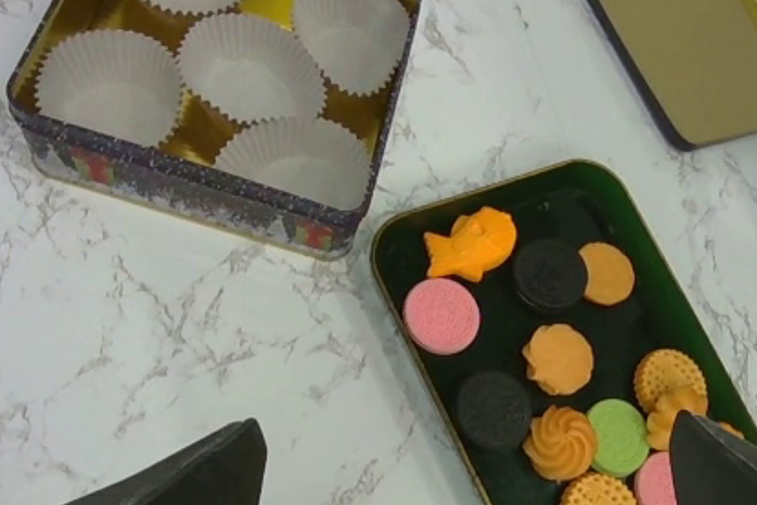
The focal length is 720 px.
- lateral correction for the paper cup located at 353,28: left 7 centimetres
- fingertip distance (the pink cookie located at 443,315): 26 centimetres
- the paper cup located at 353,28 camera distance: 42 centimetres
